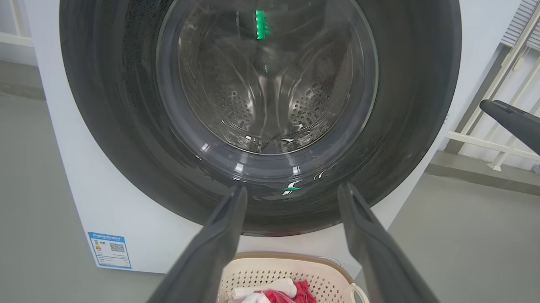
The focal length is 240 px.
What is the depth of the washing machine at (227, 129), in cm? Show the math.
True span ≈ 55.6 cm
Edges: (54, 129), (440, 129)
Apparent span = 440 - 54 = 386 px
Distance from the camera = focal length × true span / apparent span = 240 × 55.6 / 386 = 34.6 cm
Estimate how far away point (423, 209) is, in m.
1.042
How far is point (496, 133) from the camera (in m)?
1.293
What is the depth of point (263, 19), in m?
0.300
